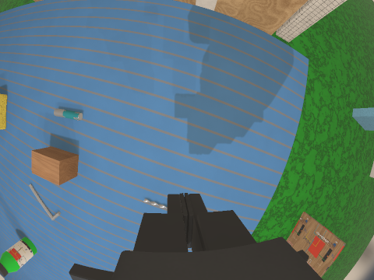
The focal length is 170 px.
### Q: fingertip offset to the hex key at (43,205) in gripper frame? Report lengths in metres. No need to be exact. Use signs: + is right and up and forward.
-0.22, -0.07, 0.09

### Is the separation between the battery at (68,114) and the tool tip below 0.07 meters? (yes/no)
No.

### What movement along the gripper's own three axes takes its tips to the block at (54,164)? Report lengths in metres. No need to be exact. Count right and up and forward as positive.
-0.14, 0.02, 0.05

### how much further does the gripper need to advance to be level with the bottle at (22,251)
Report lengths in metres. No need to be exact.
0.06

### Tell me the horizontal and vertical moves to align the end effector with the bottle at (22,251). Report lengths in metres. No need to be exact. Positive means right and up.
-0.31, -0.19

